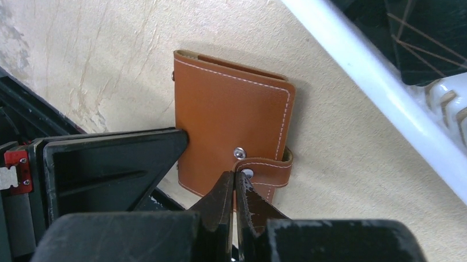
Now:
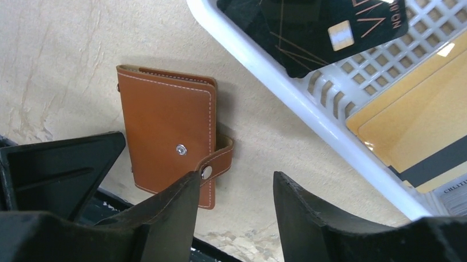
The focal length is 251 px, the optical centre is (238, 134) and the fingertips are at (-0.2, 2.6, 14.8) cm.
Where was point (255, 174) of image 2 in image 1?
[317, 195]
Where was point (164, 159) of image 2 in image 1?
[217, 161]
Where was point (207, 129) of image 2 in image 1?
[277, 134]
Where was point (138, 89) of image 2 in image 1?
[198, 80]
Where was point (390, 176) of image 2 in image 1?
out of view
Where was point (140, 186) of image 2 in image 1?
[183, 184]
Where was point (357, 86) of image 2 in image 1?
out of view
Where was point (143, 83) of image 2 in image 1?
[205, 73]
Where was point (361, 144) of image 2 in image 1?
out of view
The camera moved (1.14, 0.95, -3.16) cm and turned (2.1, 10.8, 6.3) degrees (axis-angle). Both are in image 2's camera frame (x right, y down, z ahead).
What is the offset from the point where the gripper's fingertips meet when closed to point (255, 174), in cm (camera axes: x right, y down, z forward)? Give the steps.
In image 1: (317, 195)
Lens distortion: small
Corrected for the turn = (317, 195) rotated by (-2.1, -10.8, -6.3) degrees = (274, 196)
Parallax in y = 196 − 174 = 22 px
Pixels from centre = 196 − 134 = 62 px
Depth = (focal length × move down − pixels from centre × move ahead) / parallax = (251 × 0.95 − 62 × (-3.16)) / 22 = (238.45 − (-195.92)) / 22 = 434.37 / 22 = 19.7 cm
Right of the camera = (x − centre x) × depth / focal length = (255 − 238) × 19.7 / 251 = 1.3 cm
Down from the camera = (y − centre y) × depth / focal length = (174 − 134) × 19.7 / 251 = 3.1 cm
Offset = (right, down, depth) − fingertips = (1.3, 3.1, 19.7) − (-0.2, 2.6, 14.8) = (1.5, 0.5, 4.9) cm
Between the fingers? no
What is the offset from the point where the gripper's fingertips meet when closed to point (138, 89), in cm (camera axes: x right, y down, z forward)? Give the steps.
In image 1: (198, 80)
Lens distortion: small
Corrected for the turn = (198, 80) rotated by (-2.1, -10.8, -6.3) degrees = (142, 95)
Parallax in y = 95 − 89 = 6 px, too small to triangulate
Estimated depth ≈ 17.0 cm
Right of the camera = (x − centre x) × depth / focal length = (138 − 238) × 17.0 / 251 = -6.8 cm
Down from the camera = (y − centre y) × depth / focal length = (89 − 134) × 17.0 / 251 = -3.0 cm
Offset = (right, down, depth) − fingertips = (-6.8, -3.0, 17.0) − (-0.2, 2.6, 14.8) = (-6.6, -5.6, 2.2) cm
Between the fingers? no
